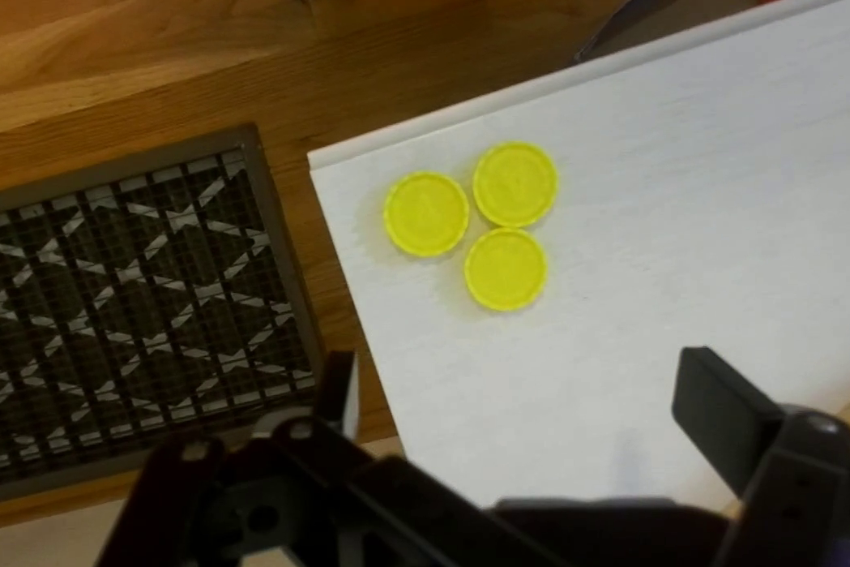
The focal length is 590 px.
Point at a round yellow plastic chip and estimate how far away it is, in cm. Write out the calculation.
Pixel: (504, 268)
Opposite edges: (464, 269), (546, 269)
Span in the image = 546 - 464 = 82 px
Actual span ~ 3.1 cm
Distance = focal length * actual span / span in the image = 590 * 3.1 / 82 = 22.3 cm
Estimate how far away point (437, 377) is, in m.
0.244
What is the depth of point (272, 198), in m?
0.864
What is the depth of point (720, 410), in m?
0.138
